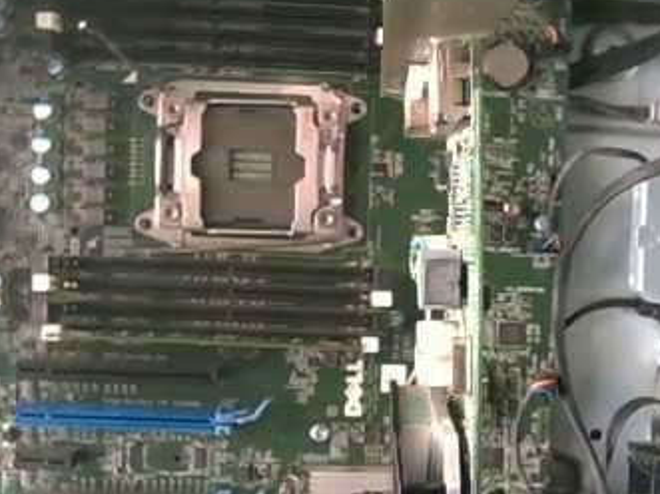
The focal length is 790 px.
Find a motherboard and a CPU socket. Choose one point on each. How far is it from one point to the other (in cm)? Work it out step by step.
Motherboard: pixel (202, 244), depth ≈ 35.4 cm
CPU socket: pixel (250, 154), depth ≈ 35.4 cm
Gap across the image ≈ 4.6 cm
Depth gap = 35.4 − 35.4 = 0.0 cm
Straight-line distance = √(gap across the image² + depth gap²) = √(4.6² + 0.0²) = 4.6 cm
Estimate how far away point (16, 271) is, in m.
0.353
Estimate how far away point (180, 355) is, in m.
0.355
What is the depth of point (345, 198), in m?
0.358
